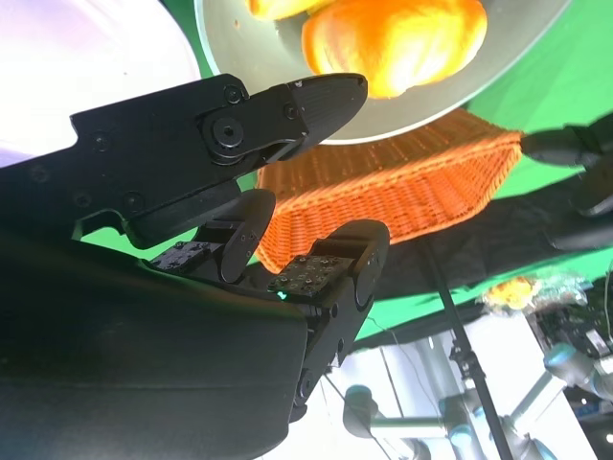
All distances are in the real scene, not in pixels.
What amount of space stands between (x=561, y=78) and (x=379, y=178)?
27.8 centimetres

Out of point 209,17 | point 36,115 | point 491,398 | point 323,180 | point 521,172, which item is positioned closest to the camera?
point 209,17

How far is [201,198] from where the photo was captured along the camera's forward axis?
78 mm

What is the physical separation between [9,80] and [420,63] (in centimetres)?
25.6

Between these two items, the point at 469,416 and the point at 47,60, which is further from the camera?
the point at 469,416

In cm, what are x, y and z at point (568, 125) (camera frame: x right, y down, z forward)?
(17.4, -7.1, 25.0)

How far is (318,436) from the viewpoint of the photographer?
179.5cm

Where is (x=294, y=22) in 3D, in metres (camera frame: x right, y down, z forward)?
(-0.012, -0.141, 0.251)

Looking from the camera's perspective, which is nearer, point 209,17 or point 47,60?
point 209,17

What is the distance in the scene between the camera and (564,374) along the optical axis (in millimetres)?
1371

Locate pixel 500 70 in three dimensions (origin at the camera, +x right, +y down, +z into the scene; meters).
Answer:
(0.127, -0.107, 0.248)

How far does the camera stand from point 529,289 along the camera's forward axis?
0.97 meters

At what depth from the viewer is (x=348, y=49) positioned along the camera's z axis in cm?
19.4

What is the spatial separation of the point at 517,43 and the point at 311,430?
75.94 inches

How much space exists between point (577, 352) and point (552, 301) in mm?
592

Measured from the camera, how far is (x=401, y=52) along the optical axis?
18.7 cm

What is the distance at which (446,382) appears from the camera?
1547 mm

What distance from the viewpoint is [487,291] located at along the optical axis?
3.318 ft

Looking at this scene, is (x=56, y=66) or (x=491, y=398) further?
(x=491, y=398)

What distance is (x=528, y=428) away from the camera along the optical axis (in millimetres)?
1441

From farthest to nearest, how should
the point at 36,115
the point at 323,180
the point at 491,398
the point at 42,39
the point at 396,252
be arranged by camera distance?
1. the point at 396,252
2. the point at 491,398
3. the point at 323,180
4. the point at 36,115
5. the point at 42,39

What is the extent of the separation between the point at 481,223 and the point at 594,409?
15.360 feet

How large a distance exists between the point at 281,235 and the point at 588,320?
3.433 feet
